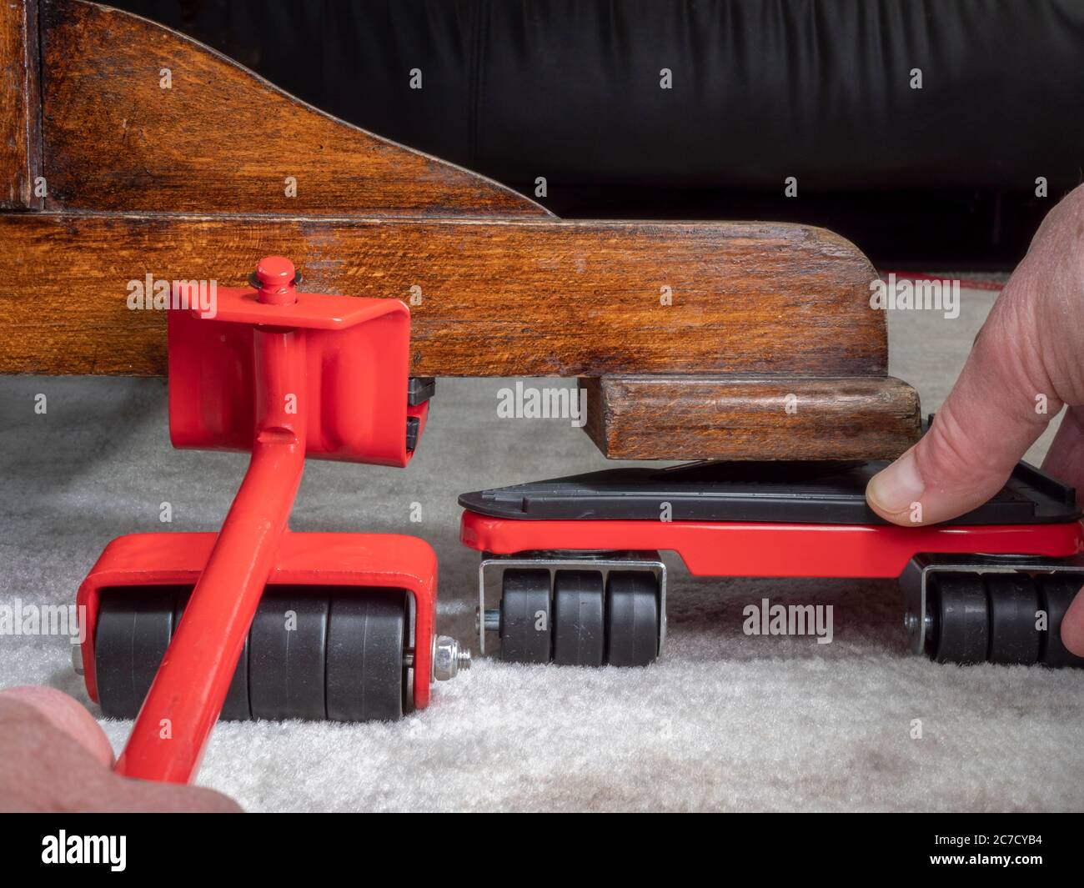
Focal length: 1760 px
Camera-to-black rubber wheel located at (367,655) range?
=> 16.4 inches
Please work out how wide the red furniture lifting tool is.
=> 3.0 inches
Can you estimate how wide the black rubber wheel located at (367,655) actually is?
=> 0.7 inches
